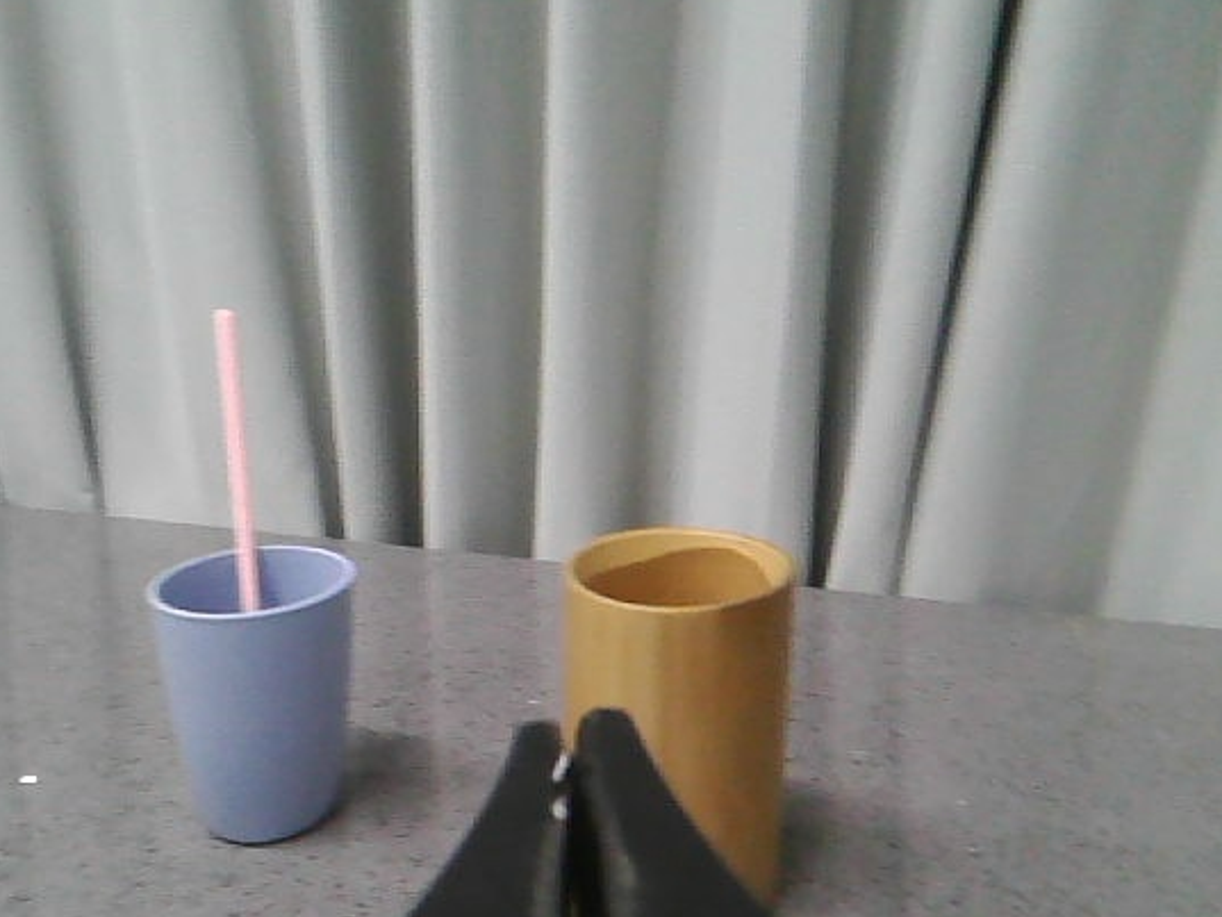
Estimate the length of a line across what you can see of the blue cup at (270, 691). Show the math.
Actual size ~ 6.8 cm
Opposite edges: (171, 711), (348, 676)
Apparent size = sqrt((348 - 171)**2 + (711 - 676)**2) = 180 px
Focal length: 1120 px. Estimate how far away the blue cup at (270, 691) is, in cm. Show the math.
Depth = focal length * actual size / apparent size = 1120 * 6.8 / 180 = 42.3 cm
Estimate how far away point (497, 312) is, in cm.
76.4
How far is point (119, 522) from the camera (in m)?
0.86
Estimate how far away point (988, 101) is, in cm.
62.4
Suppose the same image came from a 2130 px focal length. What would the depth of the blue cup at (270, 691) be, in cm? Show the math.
Depth = focal length * actual size / apparent size = 2130 * 6.8 / 180 = 80.5 cm
